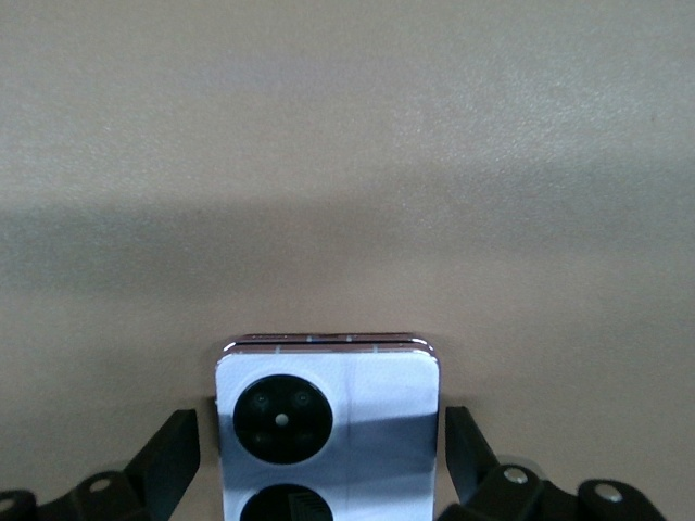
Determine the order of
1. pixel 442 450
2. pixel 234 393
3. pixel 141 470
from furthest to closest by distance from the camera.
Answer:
1. pixel 442 450
2. pixel 234 393
3. pixel 141 470

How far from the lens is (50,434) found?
15.0 centimetres

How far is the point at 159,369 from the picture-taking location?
0.484ft

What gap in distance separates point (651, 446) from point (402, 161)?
0.475 feet

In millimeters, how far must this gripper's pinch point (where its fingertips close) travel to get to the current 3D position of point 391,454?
35

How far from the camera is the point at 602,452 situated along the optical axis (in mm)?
159

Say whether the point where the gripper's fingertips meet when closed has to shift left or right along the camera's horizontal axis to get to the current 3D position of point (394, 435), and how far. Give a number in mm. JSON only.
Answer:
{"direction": "right", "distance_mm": 25}

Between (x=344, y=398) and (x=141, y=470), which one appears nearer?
(x=141, y=470)

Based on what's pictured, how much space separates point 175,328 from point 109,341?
24mm

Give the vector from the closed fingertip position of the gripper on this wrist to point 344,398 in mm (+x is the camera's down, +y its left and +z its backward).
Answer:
(-16, -9, 29)

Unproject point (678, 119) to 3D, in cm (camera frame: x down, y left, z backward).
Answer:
(-4.7, -10.9, -13.8)

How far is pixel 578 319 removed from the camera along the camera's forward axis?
0.150m

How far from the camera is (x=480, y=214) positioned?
14.2 centimetres

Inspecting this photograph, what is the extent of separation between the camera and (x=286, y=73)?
0.132 meters

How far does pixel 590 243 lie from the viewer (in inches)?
5.70

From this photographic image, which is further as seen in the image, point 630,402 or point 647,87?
point 630,402

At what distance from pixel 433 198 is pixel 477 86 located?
0.038 m

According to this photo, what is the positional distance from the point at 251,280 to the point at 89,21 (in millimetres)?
94

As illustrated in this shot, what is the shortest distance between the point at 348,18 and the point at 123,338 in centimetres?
12.9

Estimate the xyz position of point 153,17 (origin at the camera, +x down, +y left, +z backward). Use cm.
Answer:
(-7.5, 6.0, -12.7)

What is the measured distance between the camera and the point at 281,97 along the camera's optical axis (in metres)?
0.133

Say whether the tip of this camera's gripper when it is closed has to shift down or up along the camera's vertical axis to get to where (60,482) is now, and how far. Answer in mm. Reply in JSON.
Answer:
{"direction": "down", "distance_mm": 22}

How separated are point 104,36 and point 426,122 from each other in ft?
0.339

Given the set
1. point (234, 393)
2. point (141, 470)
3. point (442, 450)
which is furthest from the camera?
point (442, 450)

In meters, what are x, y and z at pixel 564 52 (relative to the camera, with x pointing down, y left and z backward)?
(-0.067, -0.069, -0.133)

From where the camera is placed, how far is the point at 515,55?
0.133 meters

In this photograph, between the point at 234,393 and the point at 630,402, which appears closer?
the point at 234,393
